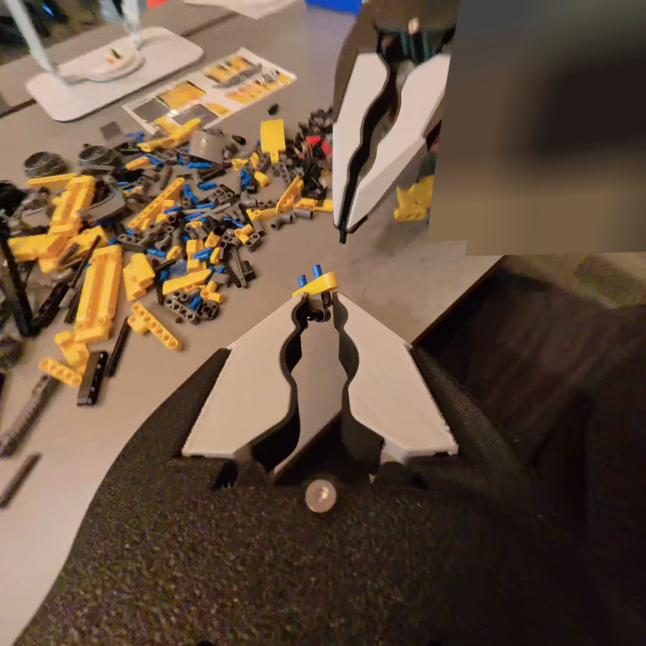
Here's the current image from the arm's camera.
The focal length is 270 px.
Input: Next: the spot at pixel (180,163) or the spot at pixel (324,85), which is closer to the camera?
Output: the spot at pixel (180,163)
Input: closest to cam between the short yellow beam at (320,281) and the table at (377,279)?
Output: the short yellow beam
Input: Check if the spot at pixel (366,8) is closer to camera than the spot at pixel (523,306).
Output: yep
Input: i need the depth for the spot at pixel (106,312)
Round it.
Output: 0.21 metres
